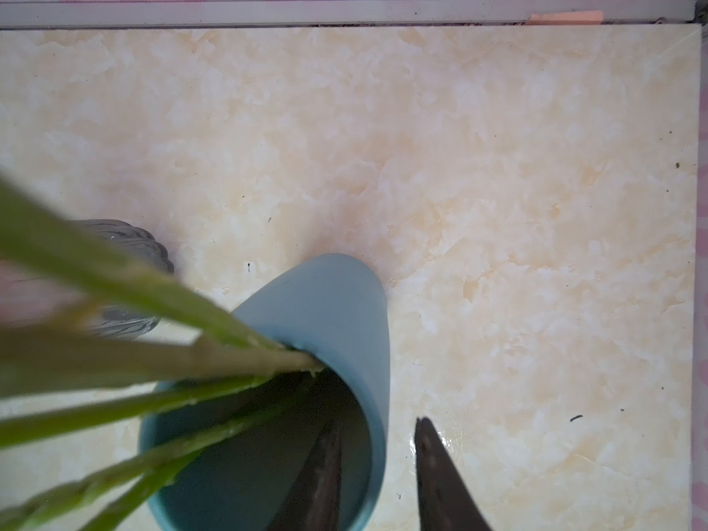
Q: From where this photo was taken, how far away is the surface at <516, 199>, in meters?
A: ~0.288 m.
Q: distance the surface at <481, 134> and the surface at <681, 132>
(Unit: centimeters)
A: ~20.7 cm.
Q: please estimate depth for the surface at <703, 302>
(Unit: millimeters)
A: ~323 mm.
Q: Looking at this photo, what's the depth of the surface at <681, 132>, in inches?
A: ~10.9 in.
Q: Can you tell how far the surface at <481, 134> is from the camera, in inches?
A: ~11.3 in.
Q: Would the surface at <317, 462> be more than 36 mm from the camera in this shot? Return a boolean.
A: True
